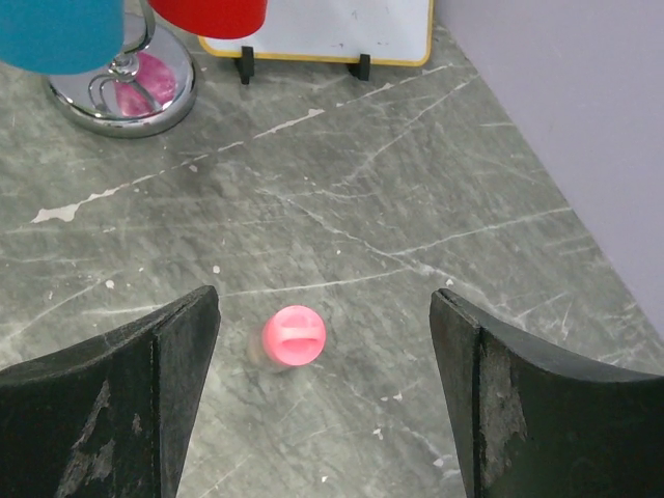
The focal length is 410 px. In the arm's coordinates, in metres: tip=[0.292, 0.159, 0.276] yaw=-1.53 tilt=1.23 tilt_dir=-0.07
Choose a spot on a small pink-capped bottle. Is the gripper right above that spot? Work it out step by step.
Small pink-capped bottle: pixel (292, 339)
Where the gripper would land: (269, 336)
Offset right in the picture ≈ 0.014 m
Offset up in the picture ≈ -0.003 m
Picture right, in the arm's axes = (cos(yaw), sin(yaw)) = (cos(-1.53), sin(-1.53)) = (0.041, -0.999)
Picture up, in the arm's axes = (-sin(yaw), cos(yaw)) = (0.999, 0.041)
Move = offset right × picture right + offset up × picture up = 0.014 × (0.041, -0.999) + (-0.003) × (0.999, 0.041) = (-0.002, -0.014) m
Goal = tip + move = (0.292, 0.159) + (-0.002, -0.014) = (0.290, 0.145) m
Distance to move = √((-0.002)² + (-0.014)²) = 0.014 m
Lined up (within 0.02 m)? 0.014 < 0.02, so yes
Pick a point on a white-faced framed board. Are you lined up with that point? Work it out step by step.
White-faced framed board: pixel (303, 30)
Where the gripper would land: (269, 336)
Offset right in the picture ≈ 0.028 m
Offset up in the picture ≈ 0.362 m
Picture right, in the arm's axes = (cos(yaw), sin(yaw)) = (cos(-1.53), sin(-1.53)) = (0.041, -0.999)
Picture up, in the arm's axes = (-sin(yaw), cos(yaw)) = (0.999, 0.041)
Move = offset right × picture right + offset up × picture up = 0.028 × (0.041, -0.999) + 0.362 × (0.999, 0.041) = (0.363, -0.013) m
Goal = tip + move = (0.292, 0.159) + (0.363, -0.013) = (0.655, 0.146) m
Distance to move = √(0.363² + (-0.013)²) = 0.363 m
Lined up (within 0.02 m)? 0.363 ≥ 0.02, so no
